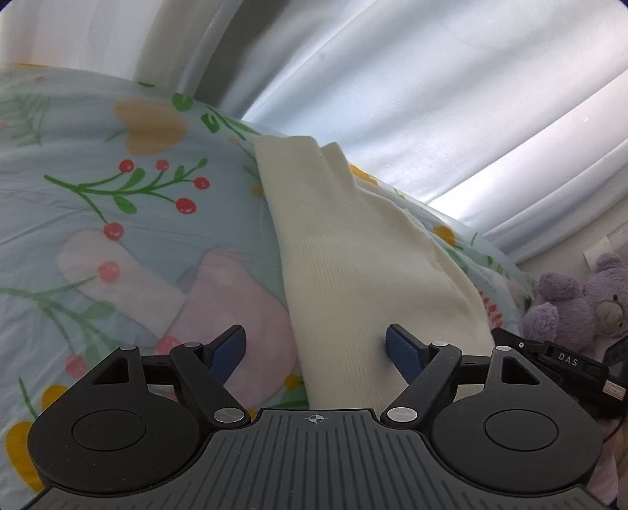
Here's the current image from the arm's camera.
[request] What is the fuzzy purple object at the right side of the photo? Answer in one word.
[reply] Toy
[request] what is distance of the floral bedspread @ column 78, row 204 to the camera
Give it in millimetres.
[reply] 131 millimeters
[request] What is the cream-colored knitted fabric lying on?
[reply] It is lying on a light blue bedspread with a floral print.
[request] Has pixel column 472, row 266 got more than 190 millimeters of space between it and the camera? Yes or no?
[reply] yes
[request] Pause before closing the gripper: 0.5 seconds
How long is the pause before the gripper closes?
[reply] The pause is 0.5 seconds.
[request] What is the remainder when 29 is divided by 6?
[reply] The remainder is 5.
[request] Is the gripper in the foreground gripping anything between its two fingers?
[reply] No, the gripper's fingers are open and nothing is clamped between them.
